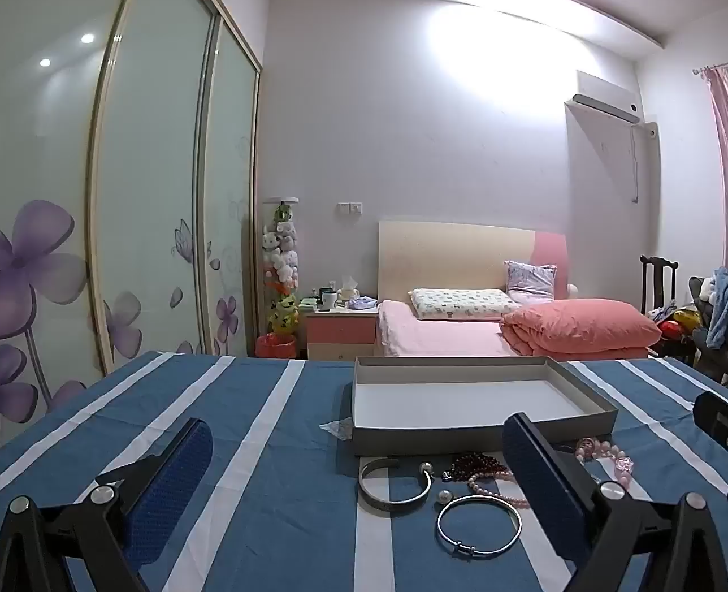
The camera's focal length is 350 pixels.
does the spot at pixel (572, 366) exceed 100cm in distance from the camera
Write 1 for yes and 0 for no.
0
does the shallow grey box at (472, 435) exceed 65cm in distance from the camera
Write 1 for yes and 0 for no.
0
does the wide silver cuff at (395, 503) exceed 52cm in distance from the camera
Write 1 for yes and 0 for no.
0
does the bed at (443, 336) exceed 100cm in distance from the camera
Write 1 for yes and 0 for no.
1
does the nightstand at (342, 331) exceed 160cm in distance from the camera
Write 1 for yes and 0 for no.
1
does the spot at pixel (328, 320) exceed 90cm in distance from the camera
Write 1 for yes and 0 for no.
1
